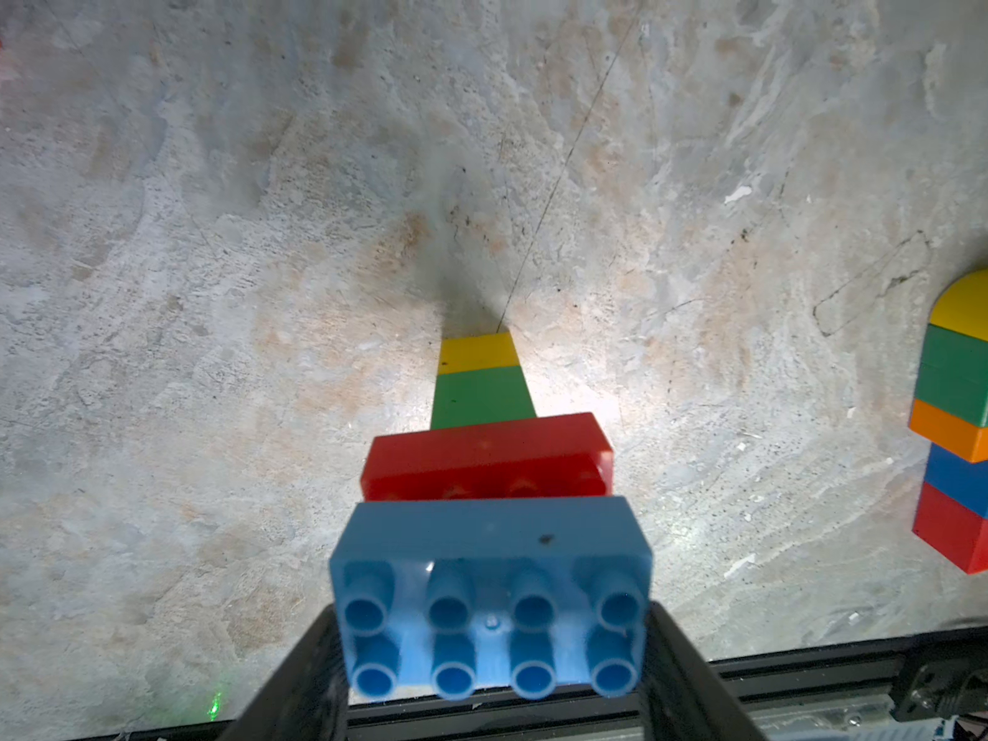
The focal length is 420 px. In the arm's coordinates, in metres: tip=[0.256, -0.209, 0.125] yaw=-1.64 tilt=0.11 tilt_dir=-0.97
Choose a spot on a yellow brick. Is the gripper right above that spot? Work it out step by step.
Yellow brick: pixel (479, 353)
Where the gripper would land: (494, 619)
Gap right in the image ~ 0.002 m
Gap up in the image ~ 0.026 m
Image right, in the arm's axes = (cos(yaw), sin(yaw)) = (cos(-1.64), sin(-1.64)) = (-0.069, -0.998)
Image up, in the arm's axes = (-sin(yaw), cos(yaw)) = (0.998, -0.069)
Move = gap right * image right + gap up * image up = 0.002 * (-0.069, -0.998) + 0.026 * (0.998, -0.069) = (0.026, -0.004) m
Goal = tip + move = (0.256, -0.209) + (0.026, -0.004) = (0.282, -0.213) m
Distance to move = sqrt(0.026**2 + (-0.004)**2) = 0.026 m
Lined up (within 0.02 m)? 0.026 >= 0.02, so no
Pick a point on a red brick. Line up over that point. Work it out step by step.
Red brick: pixel (485, 456)
Where the gripper would land: (494, 619)
Gap right in the image ~ 0.000 m
Gap up in the image ~ 0.025 m
Image right, in the arm's axes = (cos(yaw), sin(yaw)) = (cos(-1.64), sin(-1.64)) = (-0.069, -0.998)
Image up, in the arm's axes = (-sin(yaw), cos(yaw)) = (0.998, -0.069)
Move = gap right * image right + gap up * image up = 0.000 * (-0.069, -0.998) + 0.025 * (0.998, -0.069) = (0.025, -0.002) m
Goal = tip + move = (0.256, -0.209) + (0.025, -0.002) = (0.281, -0.211) m
Distance to move = sqrt(0.025**2 + (-0.002)**2) = 0.025 m
Already lined up (within 0.02 m)? 0.025 >= 0.02, so no
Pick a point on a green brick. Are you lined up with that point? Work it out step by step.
Green brick: pixel (481, 398)
Where the gripper would land: (494, 619)
Gap right in the image ~ 0.001 m
Gap up in the image ~ 0.022 m
Image right, in the arm's axes = (cos(yaw), sin(yaw)) = (cos(-1.64), sin(-1.64)) = (-0.069, -0.998)
Image up, in the arm's axes = (-sin(yaw), cos(yaw)) = (0.998, -0.069)
Move = gap right * image right + gap up * image up = 0.001 * (-0.069, -0.998) + 0.022 * (0.998, -0.069) = (0.022, -0.003) m
Goal = tip + move = (0.256, -0.209) + (0.022, -0.003) = (0.278, -0.212) m
Distance to move = sqrt(0.022**2 + (-0.003)**2) = 0.022 m
Lined up (within 0.02 m)? 0.022 >= 0.02, so no
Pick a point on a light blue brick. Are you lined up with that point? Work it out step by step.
Light blue brick: pixel (492, 563)
Where the gripper would land: (494, 619)
Gap right in the image ~ -0.001 m
Gap up in the image ~ 0.022 m
Image right, in the arm's axes = (cos(yaw), sin(yaw)) = (cos(-1.64), sin(-1.64)) = (-0.069, -0.998)
Image up, in the arm's axes = (-sin(yaw), cos(yaw)) = (0.998, -0.069)
Move = gap right * image right + gap up * image up = -0.001 * (-0.069, -0.998) + 0.022 * (0.998, -0.069) = (0.022, -0.001) m
Goal = tip + move = (0.256, -0.209) + (0.022, -0.001) = (0.278, -0.210) m
Distance to move = sqrt(0.022**2 + (-0.001)**2) = 0.022 m
Lined up (within 0.02 m)? 0.022 >= 0.02, so no
